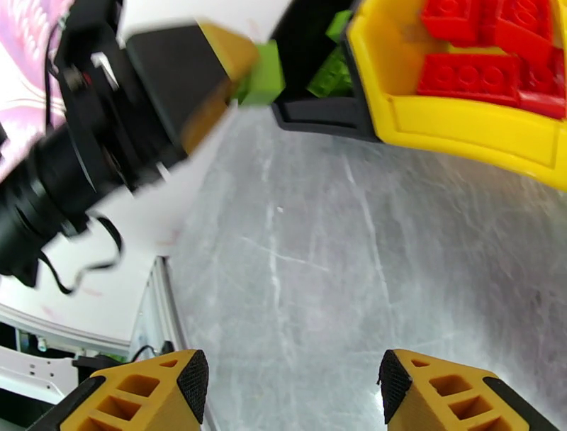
the lime green lego at (259, 90) gripper-relative location:
left 1.8 centimeters, then up 7.7 centimeters, then forward 9.9 centimeters
the black container at (305, 45) vertical offset from gripper line, end-effector frame:
up 11.4 centimeters
the yellow container at (390, 42) fingertip range:
16.1 centimeters
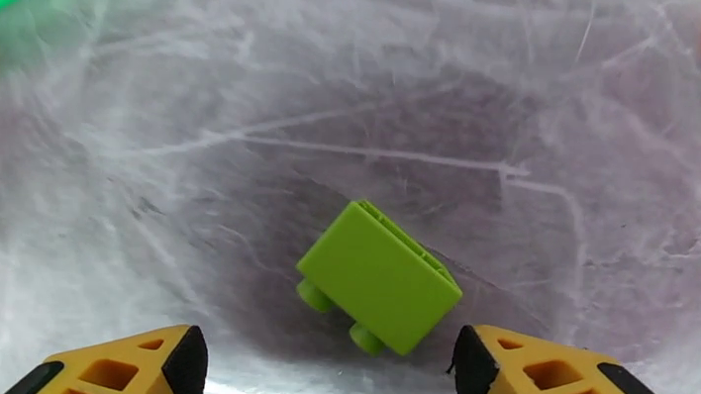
the lime green lego at (366, 268) gripper-relative location:
right 0.6 centimeters, then up 2.3 centimeters, then forward 0.5 centimeters
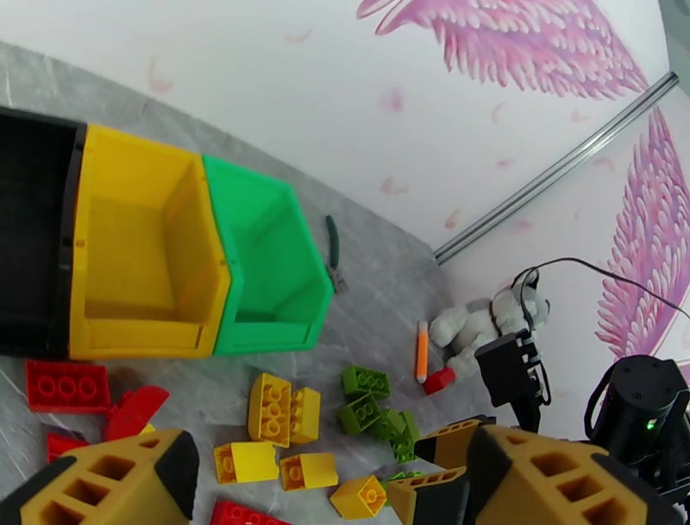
the black container at (41, 148) gripper-relative location:
left 24.9 centimeters, then up 8.0 centimeters, then forward 17.6 centimeters
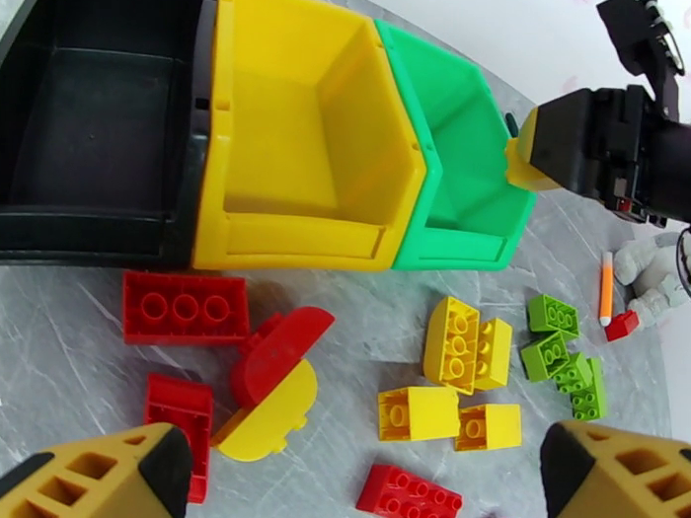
the black container at (99, 67) gripper-relative location:
left 18.6 centimeters, then up 9.5 centimeters, then forward 19.0 centimeters
